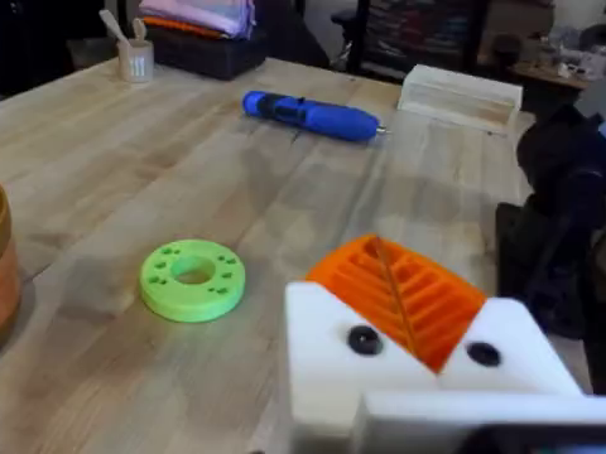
### nearer the camera? the spot at (602, 215) or the spot at (516, 194)
the spot at (602, 215)

### nearer the camera? the spot at (128, 236) or the spot at (351, 182)
the spot at (128, 236)

### nearer the camera? the spot at (405, 130) or the spot at (124, 366)
the spot at (124, 366)

### Would you say the spot at (296, 264) sits under 58 cm away from the camera?
yes

### The spot at (124, 366) to the spot at (296, 264), how far? Answer in cm.
18.1 cm

### how far apart the spot at (351, 182) and the spot at (516, 194)
Answer in cm.
21.2 cm

